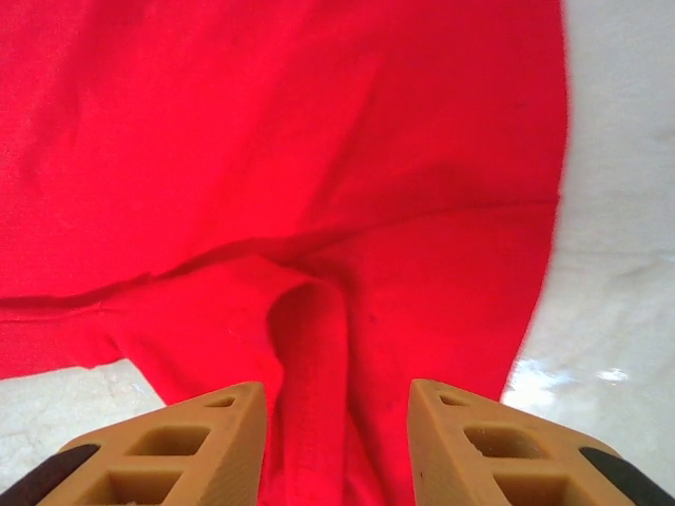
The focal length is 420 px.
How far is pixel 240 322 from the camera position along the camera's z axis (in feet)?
0.532

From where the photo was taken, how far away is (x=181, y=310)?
0.172 meters

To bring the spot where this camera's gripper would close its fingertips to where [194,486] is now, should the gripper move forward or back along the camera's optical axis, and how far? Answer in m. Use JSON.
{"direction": "back", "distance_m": 0.039}

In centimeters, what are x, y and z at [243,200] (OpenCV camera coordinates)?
(-3.8, -2.0, 17.0)

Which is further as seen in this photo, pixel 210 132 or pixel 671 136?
pixel 210 132

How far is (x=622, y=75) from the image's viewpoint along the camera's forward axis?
0.138m

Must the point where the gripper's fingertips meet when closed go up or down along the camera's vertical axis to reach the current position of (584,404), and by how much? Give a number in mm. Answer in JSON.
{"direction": "down", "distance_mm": 23}

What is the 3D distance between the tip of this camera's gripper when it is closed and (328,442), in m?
0.082

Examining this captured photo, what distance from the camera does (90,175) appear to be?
0.191 m

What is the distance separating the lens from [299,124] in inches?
6.25

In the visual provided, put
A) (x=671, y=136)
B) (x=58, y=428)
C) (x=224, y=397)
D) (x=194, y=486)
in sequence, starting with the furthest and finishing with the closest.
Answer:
(x=58, y=428) → (x=671, y=136) → (x=224, y=397) → (x=194, y=486)

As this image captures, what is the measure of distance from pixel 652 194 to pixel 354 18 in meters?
0.120

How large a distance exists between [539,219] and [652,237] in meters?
0.037

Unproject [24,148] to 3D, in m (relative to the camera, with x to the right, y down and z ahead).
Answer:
(-0.150, -0.050, 0.199)

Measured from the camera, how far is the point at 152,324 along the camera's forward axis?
17.6 cm

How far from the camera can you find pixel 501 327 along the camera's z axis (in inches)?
6.04

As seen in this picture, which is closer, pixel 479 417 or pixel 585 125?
pixel 479 417

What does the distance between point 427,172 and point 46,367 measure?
21.2 cm

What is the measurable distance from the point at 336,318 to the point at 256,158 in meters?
0.072

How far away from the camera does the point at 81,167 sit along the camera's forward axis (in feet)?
0.627

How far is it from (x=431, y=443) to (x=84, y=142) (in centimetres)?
19.5

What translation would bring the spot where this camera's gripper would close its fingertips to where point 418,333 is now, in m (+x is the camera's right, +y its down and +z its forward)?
(0.031, -0.002, 0.065)

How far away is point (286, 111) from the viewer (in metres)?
0.159

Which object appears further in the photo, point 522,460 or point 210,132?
point 210,132

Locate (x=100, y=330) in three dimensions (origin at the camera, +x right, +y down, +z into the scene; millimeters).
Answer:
(-109, 37, 191)

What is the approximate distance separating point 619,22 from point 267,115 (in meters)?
0.126

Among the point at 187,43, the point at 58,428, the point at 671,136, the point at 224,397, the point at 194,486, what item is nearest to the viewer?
the point at 194,486
